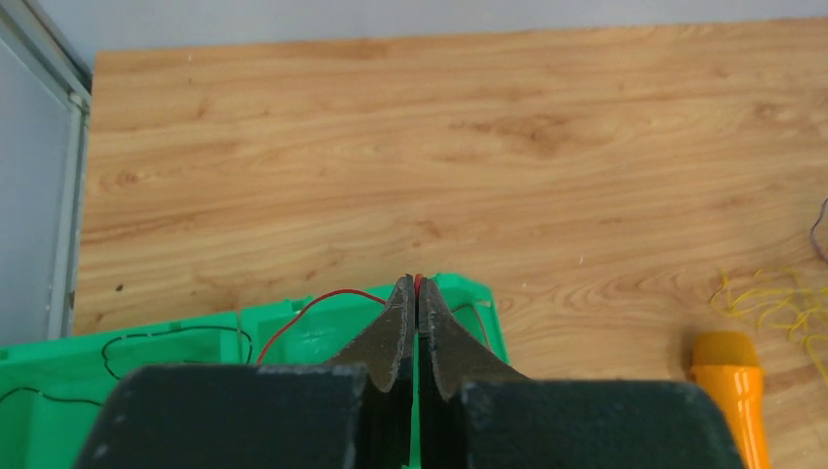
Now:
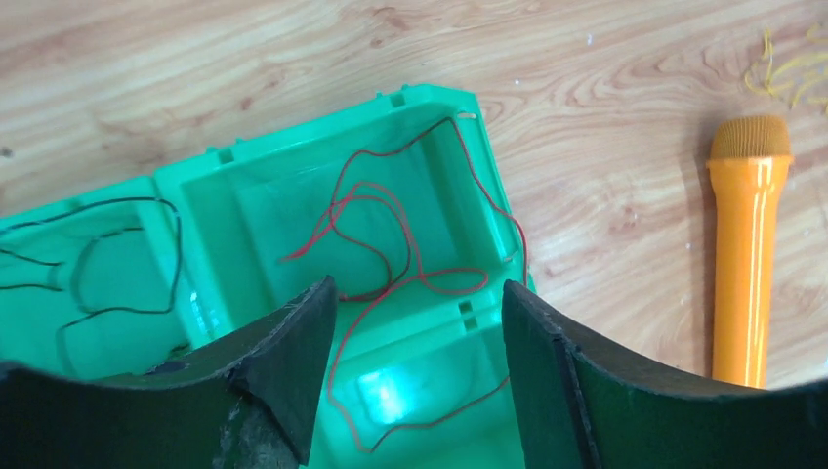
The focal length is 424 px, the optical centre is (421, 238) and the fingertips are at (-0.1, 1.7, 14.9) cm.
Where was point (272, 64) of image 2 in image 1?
[336, 250]
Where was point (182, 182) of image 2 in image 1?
[259, 321]
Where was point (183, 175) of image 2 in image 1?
[261, 316]
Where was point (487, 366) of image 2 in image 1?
out of view
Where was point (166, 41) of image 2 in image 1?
[264, 225]
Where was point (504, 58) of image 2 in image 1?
[514, 265]
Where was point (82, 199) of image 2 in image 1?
[182, 323]
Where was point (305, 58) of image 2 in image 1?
[361, 248]
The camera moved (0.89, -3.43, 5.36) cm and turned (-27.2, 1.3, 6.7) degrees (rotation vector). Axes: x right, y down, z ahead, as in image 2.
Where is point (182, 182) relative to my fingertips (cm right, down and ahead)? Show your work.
In image 1: (259, 321)
Lens distortion: small
Without the rotation = (259, 321) rotated by (27.2, -1.3, -6.7) degrees = (245, 136)
Parallax in x = 245 - 182 = 63 px
Pixels from centre = 245 - 421 = -176 px
Depth = (focal length * move right - pixels from centre * move ahead) / parallax = (424 * 0.89 - (-176) * 5.36) / 63 = (377.36 - (-943.36)) / 63 = 1320.72 / 63 = 21.0 cm
Right of the camera: about -12.0 cm
Down from the camera: about -2.8 cm
Offset = (right, down, depth) - fingertips = (-12.0, -2.8, 21.0) - (-0.1, 1.7, 14.9) = (-11.9, -4.5, 6.1) cm
Would the fingertips close on that exact spot? no
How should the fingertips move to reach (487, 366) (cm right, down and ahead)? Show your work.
In image 1: out of view, so can't triangulate
Depth by eye: about 30.7 cm
Right of the camera = (x - centre x) * depth / focal length = (487 - 421) * 30.7 / 424 = 4.8 cm
Down from the camera = (y - centre y) * depth / focal length = (366 - 238) * 30.7 / 424 = 9.3 cm
Offset = (right, down, depth) - fingertips = (4.8, 9.3, 30.7) - (-0.1, 1.7, 14.9) = (4.9, 7.6, 15.8) cm
Would the fingertips close on that exact spot? no
